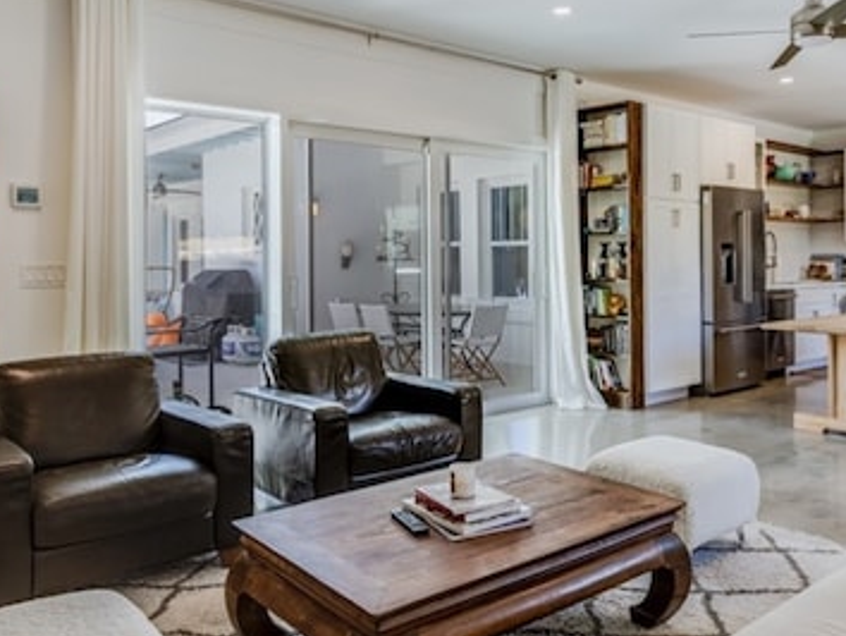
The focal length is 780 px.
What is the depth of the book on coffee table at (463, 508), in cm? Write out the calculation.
Edges: (412, 500), (527, 508)
Physical size ≈ 34.8 cm
Size in pixels = √((527 − 412)² + (508 − 500)²) = 115 px
Depth = focal length × physical size ÷ size in pixels = 780 × 34.8 ÷ 115 = 236.0 cm
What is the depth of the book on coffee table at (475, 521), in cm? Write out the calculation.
Edges: (411, 512), (531, 513)
Physical size ≈ 36.2 cm
Size in pixels = √((531 − 411)² + (513 − 512)²) = 120 px
Depth = focal length × physical size ÷ size in pixels = 780 × 36.2 ÷ 120 = 235.3 cm
